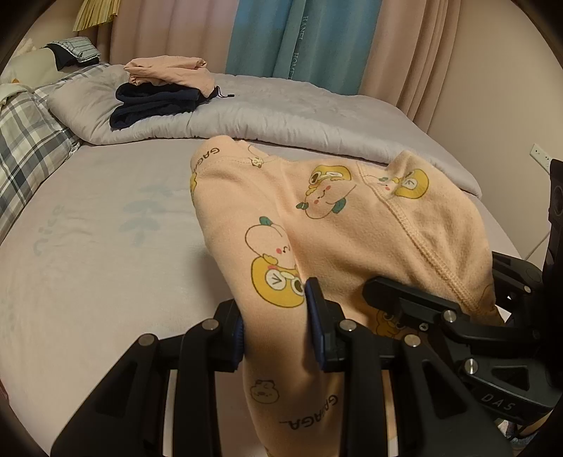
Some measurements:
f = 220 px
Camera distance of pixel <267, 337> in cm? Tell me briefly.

The scene depth at pixel <267, 337> is 8.0cm.

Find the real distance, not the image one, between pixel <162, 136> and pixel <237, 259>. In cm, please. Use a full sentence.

The actual distance between pixel <162, 136> and pixel <237, 259> is close to 54.3cm.

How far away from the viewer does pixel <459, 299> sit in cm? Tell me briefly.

From the viewpoint of this photo, pixel <459, 299> is 7.3cm away.

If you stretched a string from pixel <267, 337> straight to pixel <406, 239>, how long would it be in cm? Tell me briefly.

Going straight from pixel <267, 337> to pixel <406, 239> covers 7.8cm.

